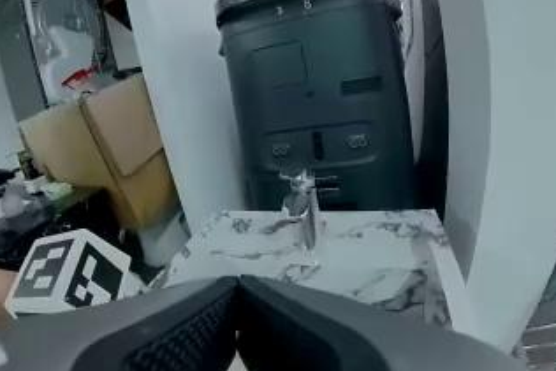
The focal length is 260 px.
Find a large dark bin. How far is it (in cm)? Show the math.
Location: (317, 90)
Edge pixels: (233, 98), (403, 81)
Size in the image = sqrt((403 - 233)^2 + (98 - 81)^2) = 171 px
Real size: about 51.2 cm
Distance from the camera = focal length * real size / size in the image = 260 * 51.2 / 171 = 77.8 cm
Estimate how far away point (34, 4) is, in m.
1.122
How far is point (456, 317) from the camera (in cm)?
21.7
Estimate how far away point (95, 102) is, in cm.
68.2
